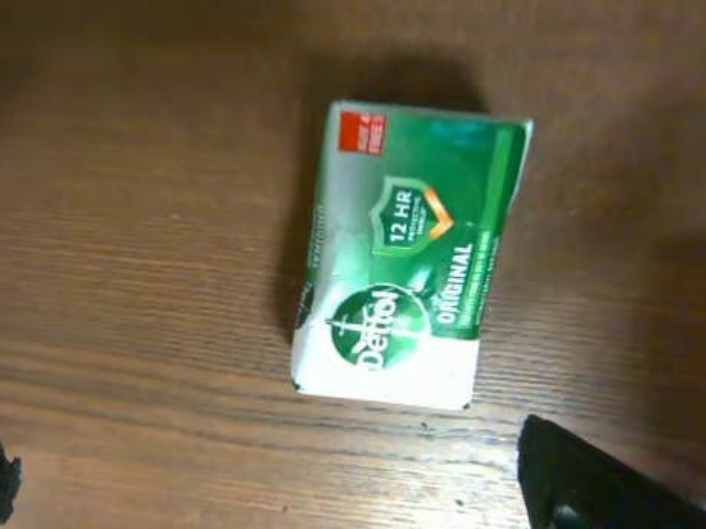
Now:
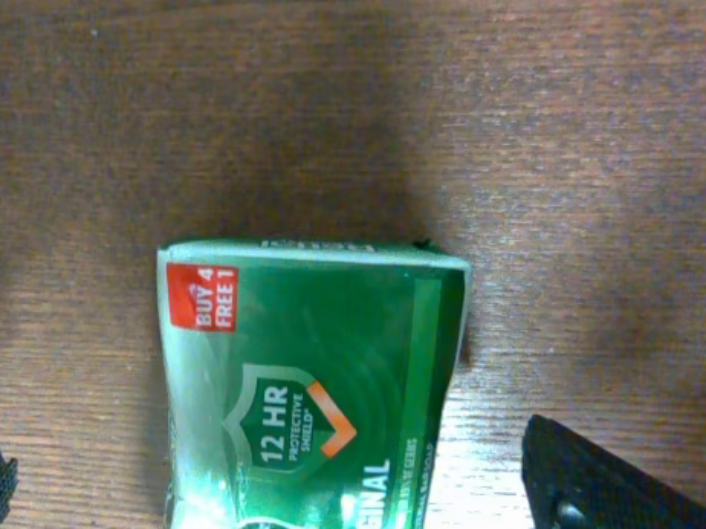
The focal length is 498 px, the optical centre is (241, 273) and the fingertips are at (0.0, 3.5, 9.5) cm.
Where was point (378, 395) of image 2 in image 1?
[468, 199]
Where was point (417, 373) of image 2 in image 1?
[493, 187]
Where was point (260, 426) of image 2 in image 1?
[392, 216]
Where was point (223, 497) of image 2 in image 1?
[361, 267]
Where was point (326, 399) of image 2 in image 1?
[435, 200]
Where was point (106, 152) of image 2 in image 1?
[281, 58]
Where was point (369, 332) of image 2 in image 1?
[467, 160]
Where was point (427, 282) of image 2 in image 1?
[504, 129]
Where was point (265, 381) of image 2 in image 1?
[397, 187]
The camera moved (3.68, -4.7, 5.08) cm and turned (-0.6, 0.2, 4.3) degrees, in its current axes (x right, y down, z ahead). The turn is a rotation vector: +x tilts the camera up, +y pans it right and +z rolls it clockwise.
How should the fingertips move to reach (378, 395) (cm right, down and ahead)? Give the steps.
In image 1: (468, 199)
Lens distortion: small
With the camera's turn undone = (468, 199) rotated by (0.6, -0.2, -4.3) degrees = (460, 177)
Shift in y = 177 - 395 = -218 px
Pixels from centre = 177 - 273 = -96 px
Depth = (focal length · move down - pixels from centre · move ahead) / shift = (498 · (-4.7) - (-96) · 5.08) / (-218) = (-2340.6 - (-487.68)) / (-218) = -1852.92 / (-218) = 8.5 cm
Right of the camera = (x - centre x) · depth / focal length = (378 - 241) · 8.5 / 498 = 2.3 cm
Down from the camera = (y - centre y) · depth / focal length = (395 - 273) · 8.5 / 498 = 2.1 cm
Offset = (right, down, depth) - fingertips = (2.3, 2.1, 8.5) - (0.0, 3.5, 9.5) = (2.3, -1.4, -1.0) cm
Between the fingers? maybe
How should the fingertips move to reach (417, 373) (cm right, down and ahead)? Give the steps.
In image 1: (493, 187)
Lens distortion: small
With the camera's turn undone = (493, 187) rotated by (0.6, -0.2, -4.3) degrees = (484, 163)
Shift in y = 163 - 373 = -210 px
Pixels from centre = 163 - 273 = -110 px
Depth = (focal length · move down - pixels from centre · move ahead) / shift = (498 · (-4.7) - (-110) · 5.08) / (-210) = (-2340.6 - (-558.8)) / (-210) = -1781.8 / (-210) = 8.5 cm
Right of the camera = (x - centre x) · depth / focal length = (417 - 241) · 8.5 / 498 = 3.0 cm
Down from the camera = (y - centre y) · depth / focal length = (373 - 273) · 8.5 / 498 = 1.7 cm
Offset = (right, down, depth) - fingertips = (3.0, 1.7, 8.5) - (0.0, 3.5, 9.5) = (3.0, -1.8, -1.0) cm
Between the fingers? no
